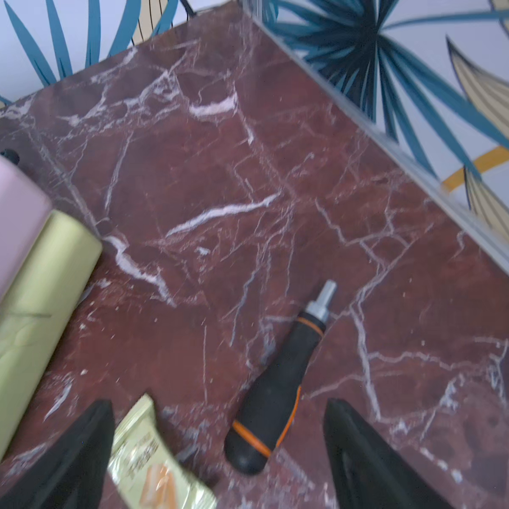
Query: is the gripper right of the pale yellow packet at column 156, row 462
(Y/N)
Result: Y
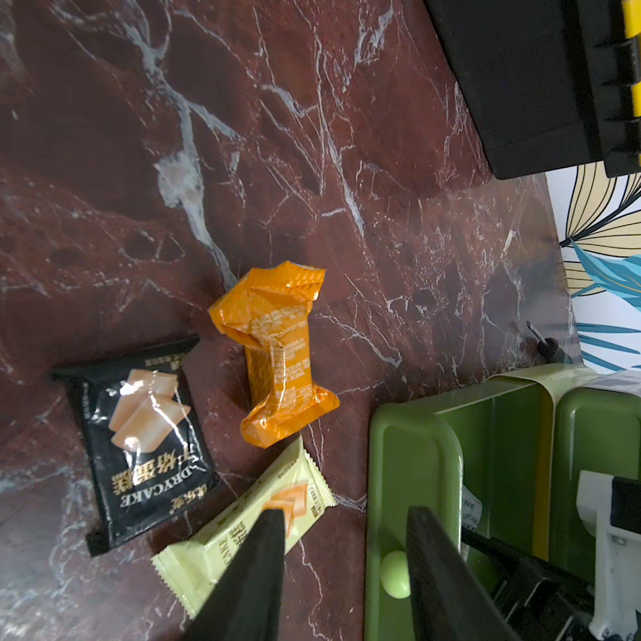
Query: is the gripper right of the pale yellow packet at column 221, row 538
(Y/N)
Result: Y
